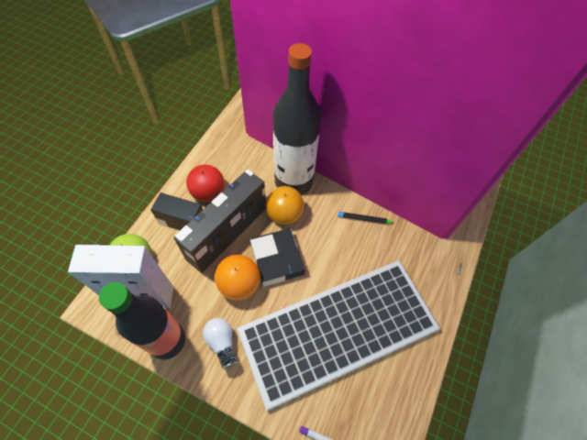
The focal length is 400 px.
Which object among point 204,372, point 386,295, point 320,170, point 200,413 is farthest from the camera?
point 200,413

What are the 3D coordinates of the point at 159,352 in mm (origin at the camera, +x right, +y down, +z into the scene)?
(-193, 190, 573)

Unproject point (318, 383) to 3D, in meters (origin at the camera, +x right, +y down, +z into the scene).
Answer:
(0.038, 0.245, 0.599)

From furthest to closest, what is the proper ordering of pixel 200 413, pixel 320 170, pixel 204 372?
pixel 200 413
pixel 320 170
pixel 204 372

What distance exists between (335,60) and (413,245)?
1.170ft

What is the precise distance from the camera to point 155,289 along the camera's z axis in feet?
1.909

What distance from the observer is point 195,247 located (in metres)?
0.612

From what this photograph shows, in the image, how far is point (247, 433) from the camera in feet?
4.099

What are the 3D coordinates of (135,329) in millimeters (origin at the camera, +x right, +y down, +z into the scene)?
(-192, 133, 484)

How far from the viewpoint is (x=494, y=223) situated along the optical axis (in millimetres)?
1631

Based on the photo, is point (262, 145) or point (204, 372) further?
point (262, 145)

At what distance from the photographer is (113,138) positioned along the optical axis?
178.4 cm

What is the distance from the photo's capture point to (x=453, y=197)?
0.634 m

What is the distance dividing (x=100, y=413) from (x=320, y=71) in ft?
4.114

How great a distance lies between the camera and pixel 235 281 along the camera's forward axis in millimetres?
618

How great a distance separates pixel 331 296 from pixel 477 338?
3.258ft

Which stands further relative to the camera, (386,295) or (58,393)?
(58,393)

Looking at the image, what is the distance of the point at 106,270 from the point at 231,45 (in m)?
1.865

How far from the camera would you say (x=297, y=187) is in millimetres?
743

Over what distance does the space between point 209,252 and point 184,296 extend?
86 mm

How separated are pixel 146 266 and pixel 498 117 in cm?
48.9

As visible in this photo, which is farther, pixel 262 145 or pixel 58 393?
pixel 58 393

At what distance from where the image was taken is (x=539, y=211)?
1.664 m
